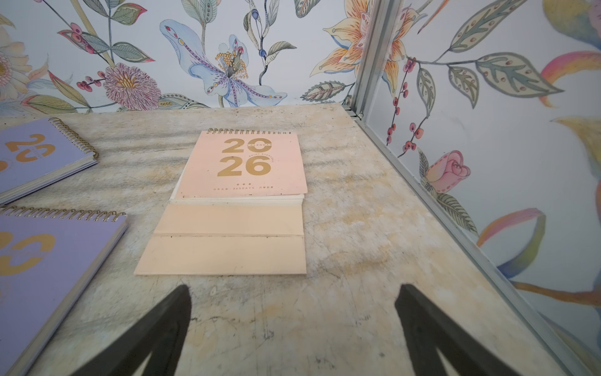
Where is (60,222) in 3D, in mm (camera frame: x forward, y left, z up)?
(208, 231, -39)

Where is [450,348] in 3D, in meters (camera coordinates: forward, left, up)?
(0.069, -0.052, -0.052)

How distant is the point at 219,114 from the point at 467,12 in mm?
418

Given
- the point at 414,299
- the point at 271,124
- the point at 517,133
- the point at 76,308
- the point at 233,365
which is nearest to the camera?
the point at 414,299

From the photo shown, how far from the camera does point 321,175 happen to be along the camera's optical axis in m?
0.305

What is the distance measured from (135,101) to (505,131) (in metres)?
0.590

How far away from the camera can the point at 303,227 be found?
23.4 cm

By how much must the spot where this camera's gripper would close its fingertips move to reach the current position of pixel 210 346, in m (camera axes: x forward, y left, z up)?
(0.059, 0.061, -0.063)

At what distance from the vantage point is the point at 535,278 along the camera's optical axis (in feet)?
0.755

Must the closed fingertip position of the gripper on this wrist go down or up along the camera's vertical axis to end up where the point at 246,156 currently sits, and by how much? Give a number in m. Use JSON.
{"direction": "up", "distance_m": 0.083}

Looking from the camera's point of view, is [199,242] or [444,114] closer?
[199,242]

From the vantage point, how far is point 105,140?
332 millimetres

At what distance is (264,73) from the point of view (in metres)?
0.426

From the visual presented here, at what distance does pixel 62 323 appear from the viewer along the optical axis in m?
0.159

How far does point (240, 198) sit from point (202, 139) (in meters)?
0.144

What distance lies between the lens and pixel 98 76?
0.370 meters

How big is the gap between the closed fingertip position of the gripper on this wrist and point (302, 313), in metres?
0.094

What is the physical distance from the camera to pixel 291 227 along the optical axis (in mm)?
229

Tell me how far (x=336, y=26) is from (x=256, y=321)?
460 millimetres

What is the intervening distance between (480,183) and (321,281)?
0.254 m

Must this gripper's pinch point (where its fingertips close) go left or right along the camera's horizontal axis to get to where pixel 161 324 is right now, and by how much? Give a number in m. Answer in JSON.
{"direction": "left", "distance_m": 0.047}

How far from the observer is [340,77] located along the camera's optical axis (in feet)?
1.528

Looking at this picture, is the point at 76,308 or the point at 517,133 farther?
the point at 517,133

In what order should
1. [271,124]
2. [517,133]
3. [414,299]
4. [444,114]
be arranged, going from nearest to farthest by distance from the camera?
[414,299]
[517,133]
[444,114]
[271,124]

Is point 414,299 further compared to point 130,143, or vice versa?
point 130,143

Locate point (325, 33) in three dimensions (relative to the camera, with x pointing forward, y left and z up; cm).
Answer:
(40.5, -6.1, 26.4)

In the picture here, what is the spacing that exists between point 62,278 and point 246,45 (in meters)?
0.391
